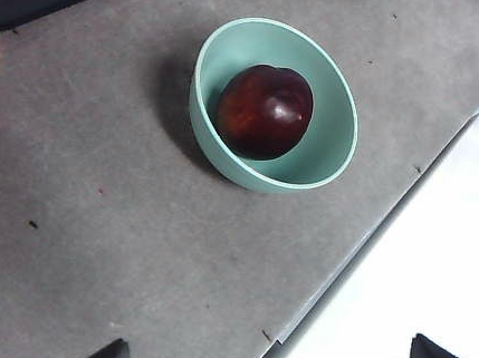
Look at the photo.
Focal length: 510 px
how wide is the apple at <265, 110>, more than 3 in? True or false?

false

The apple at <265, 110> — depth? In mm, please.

319 mm

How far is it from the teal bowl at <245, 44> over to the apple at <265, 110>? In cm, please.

7 cm

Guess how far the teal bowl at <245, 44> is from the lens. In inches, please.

14 in

